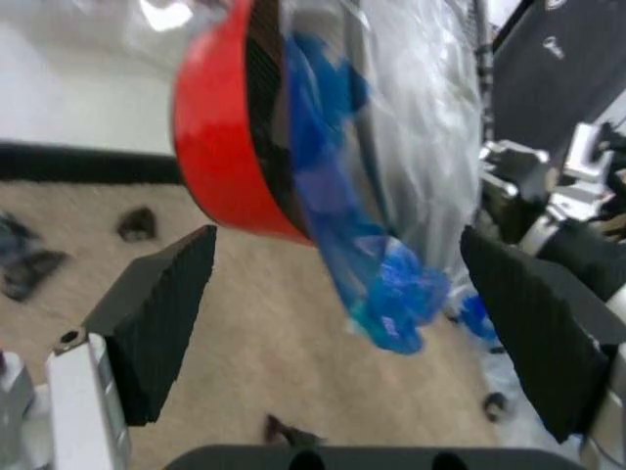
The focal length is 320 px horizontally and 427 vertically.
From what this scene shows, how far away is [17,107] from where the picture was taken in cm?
38.1

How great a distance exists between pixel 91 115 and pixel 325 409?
48.4cm

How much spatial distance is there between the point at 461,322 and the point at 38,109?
0.940 metres

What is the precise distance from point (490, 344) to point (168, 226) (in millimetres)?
791

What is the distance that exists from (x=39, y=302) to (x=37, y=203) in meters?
0.120

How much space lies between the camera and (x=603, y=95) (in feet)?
1.889

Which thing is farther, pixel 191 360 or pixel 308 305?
pixel 308 305

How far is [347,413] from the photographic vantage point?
1.814 feet

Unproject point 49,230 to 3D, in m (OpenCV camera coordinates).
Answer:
(-0.368, -0.008, 0.438)

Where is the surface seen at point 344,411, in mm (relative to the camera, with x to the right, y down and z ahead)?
(56, 226, 551)

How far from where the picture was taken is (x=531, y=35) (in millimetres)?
621

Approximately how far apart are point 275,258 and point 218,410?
10.09 inches

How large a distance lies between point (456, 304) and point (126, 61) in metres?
0.824

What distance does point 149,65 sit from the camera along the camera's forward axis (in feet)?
1.306

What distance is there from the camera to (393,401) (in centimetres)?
61.7

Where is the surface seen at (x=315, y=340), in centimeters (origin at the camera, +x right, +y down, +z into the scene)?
(0.6, 14.3, 59.5)

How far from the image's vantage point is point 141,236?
50.7 cm

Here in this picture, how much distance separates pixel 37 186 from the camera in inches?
17.85

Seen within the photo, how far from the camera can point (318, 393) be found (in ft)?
1.778

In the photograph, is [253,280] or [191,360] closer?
[191,360]

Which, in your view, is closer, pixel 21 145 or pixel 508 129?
pixel 21 145
